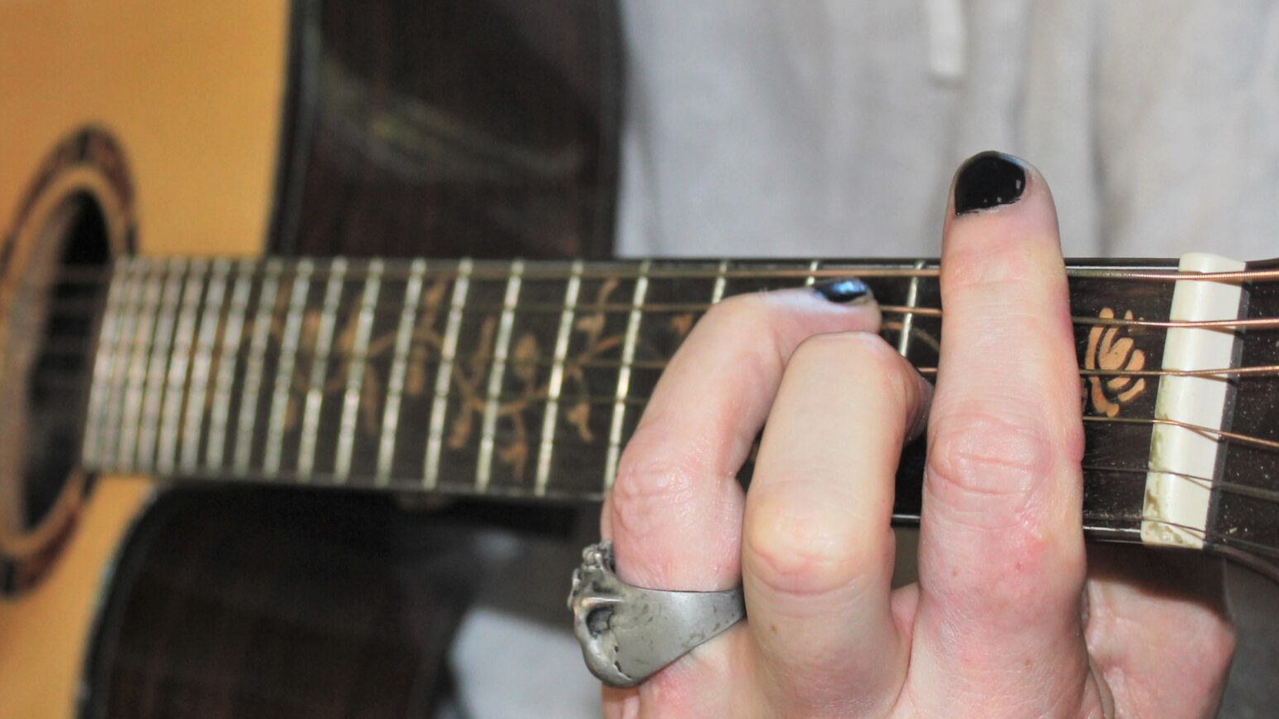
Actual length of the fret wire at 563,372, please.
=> 46 mm
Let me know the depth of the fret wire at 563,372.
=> 472 mm
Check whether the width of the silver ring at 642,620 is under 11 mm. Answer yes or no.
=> no
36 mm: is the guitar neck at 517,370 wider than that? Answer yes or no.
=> yes
